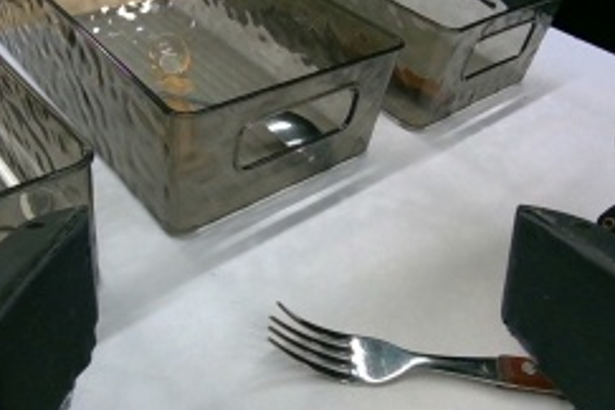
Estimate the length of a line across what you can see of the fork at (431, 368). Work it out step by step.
Physical span ≈ 12.4 cm
Edges: (268, 332), (547, 394)
Span in the image = sqrt((547 - 268)^2 + (394 - 332)^2) = 286 px
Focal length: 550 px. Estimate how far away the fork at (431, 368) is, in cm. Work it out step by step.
Depth = focal length * physical span / span in the image = 550 * 12.4 / 286 = 23.8 cm
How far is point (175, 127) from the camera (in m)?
0.235
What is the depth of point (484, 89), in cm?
40.8
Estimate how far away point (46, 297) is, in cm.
7.6
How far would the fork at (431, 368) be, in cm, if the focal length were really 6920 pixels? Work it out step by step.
Depth = focal length * physical span / span in the image = 6920 * 12.4 / 286 = 300.0 cm
